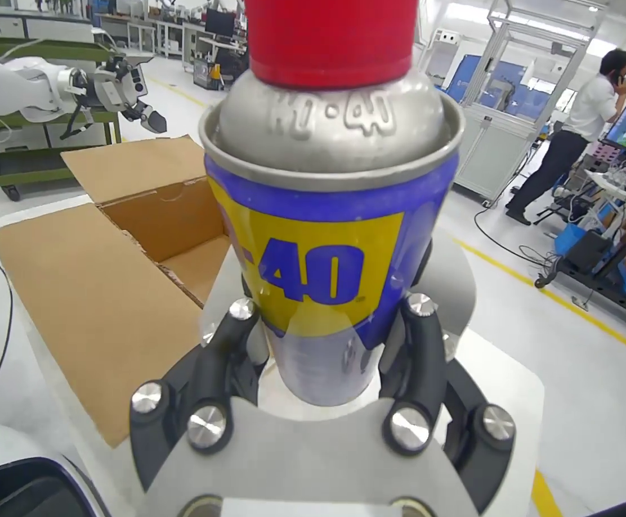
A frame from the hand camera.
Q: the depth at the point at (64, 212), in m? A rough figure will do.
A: 0.34 m
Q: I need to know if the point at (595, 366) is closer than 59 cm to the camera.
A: no
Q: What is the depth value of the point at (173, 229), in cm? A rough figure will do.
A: 49 cm
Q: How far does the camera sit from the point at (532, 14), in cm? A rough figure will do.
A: 225 cm
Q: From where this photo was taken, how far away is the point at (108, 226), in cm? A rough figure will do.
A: 34 cm
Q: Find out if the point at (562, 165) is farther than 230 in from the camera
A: no
